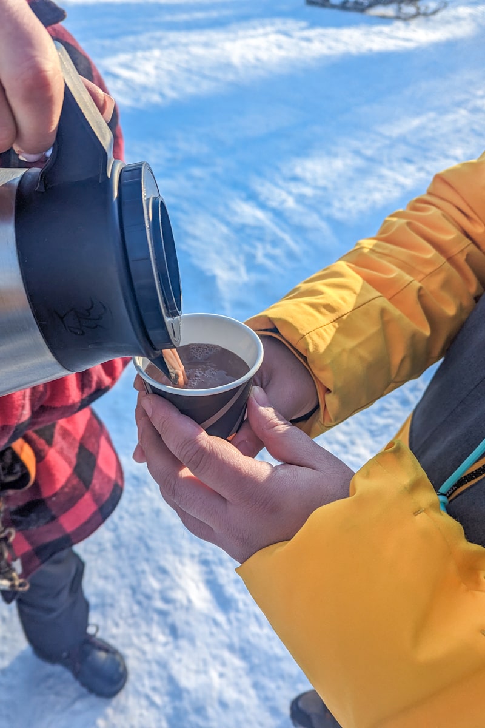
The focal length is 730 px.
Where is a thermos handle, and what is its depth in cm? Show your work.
Position in the image: (77, 134)
Opposite edges: (59, 43), (79, 179)
Size in pixels = √((79 - 59)² + (179 - 43)²) = 137 px
True size ≈ 7.2 cm
Distance from the camera = focal length · true size / size in pixels = 730 · 7.2 / 137 = 38.4 cm
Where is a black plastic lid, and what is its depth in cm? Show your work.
Position in the image: (150, 255)
Opposite edges: (134, 164), (168, 346)
Size in pixels = √((168 - 134)² + (346 - 164)²) = 185 px
True size ≈ 9.8 cm
Distance from the camera = focal length · true size / size in pixels = 730 · 9.8 / 185 = 38.7 cm
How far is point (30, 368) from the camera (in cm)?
41.6
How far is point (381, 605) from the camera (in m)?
0.425
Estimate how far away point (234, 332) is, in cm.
55.3
